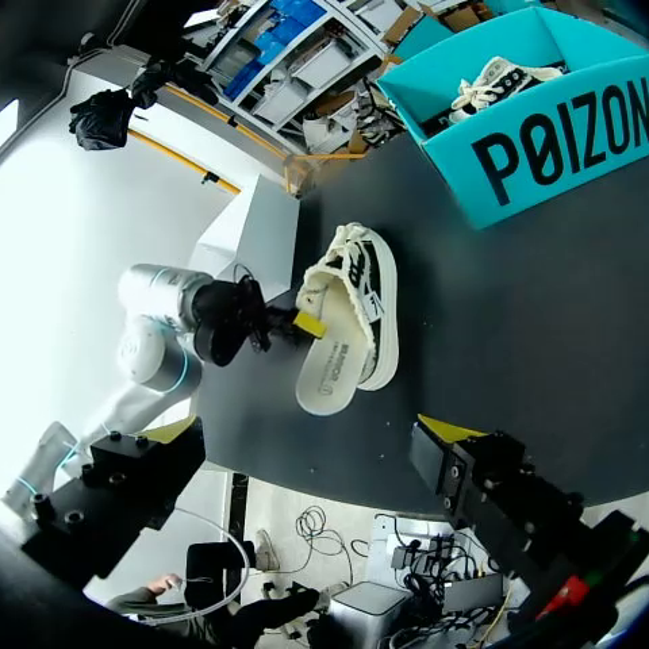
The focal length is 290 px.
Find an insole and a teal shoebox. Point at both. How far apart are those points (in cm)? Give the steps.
Insole: pixel (337, 357), depth ≈ 33.2 cm
Teal shoebox: pixel (495, 176), depth ≈ 23.5 cm
Difference across the image ≈ 26.6 cm
Depth difference = 33.2 − 23.5 = 9.7 cm
Straight-line distance = √(difference across the image² + depth difference²) = √(26.6² + 9.7²) = 28.3 cm
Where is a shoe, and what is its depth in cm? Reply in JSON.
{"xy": [268, 561], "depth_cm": 120.2}
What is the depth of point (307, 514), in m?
1.24
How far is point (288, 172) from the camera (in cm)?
213.6
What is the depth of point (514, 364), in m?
0.24
